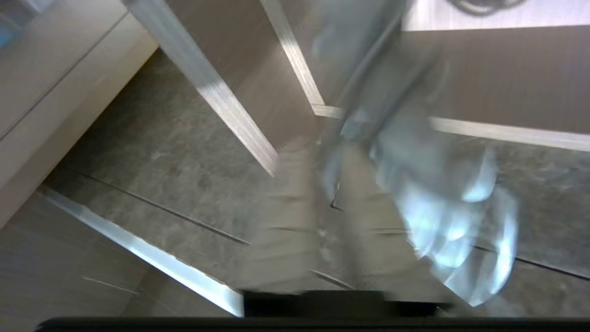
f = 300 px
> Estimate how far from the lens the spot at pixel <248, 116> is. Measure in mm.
254 millimeters
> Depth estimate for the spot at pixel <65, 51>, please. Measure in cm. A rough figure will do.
57 centimeters
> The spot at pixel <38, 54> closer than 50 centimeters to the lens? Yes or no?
No
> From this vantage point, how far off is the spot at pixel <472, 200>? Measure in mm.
305 millimeters
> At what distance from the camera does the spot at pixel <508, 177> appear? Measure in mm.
324 millimeters
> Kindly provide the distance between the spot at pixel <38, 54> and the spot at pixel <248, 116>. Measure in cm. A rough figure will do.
62 centimeters
